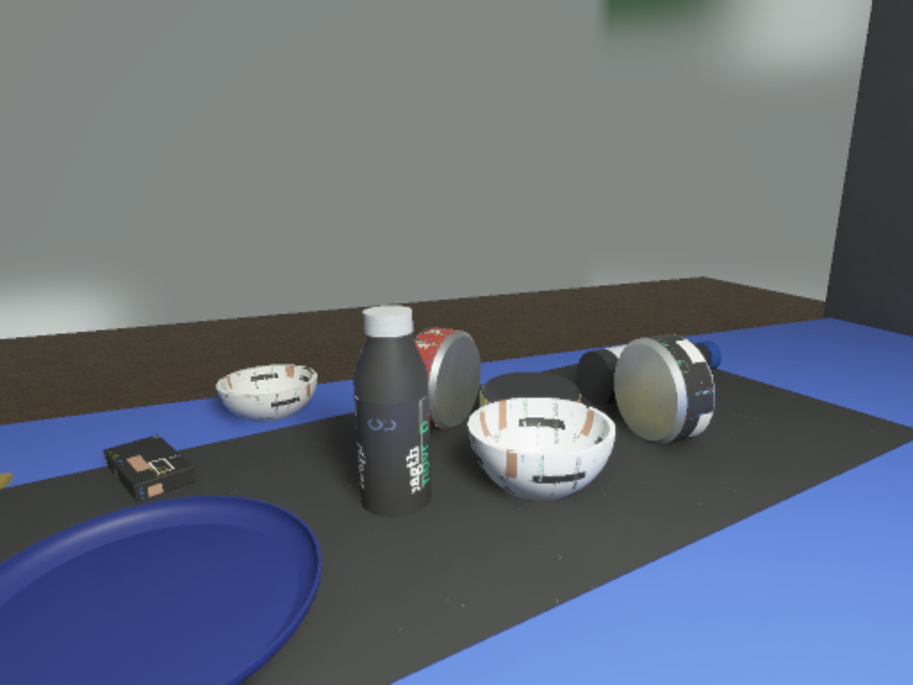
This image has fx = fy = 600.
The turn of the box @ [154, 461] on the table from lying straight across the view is 47 deg.
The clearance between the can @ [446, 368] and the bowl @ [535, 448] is 4.4 cm.
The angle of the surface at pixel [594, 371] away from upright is 0 deg.
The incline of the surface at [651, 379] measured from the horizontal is 90 deg.
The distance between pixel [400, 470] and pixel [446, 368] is 12.5 cm.
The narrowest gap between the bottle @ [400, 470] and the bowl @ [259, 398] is 13.8 cm.
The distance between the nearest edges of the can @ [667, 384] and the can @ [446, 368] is 11.5 cm.
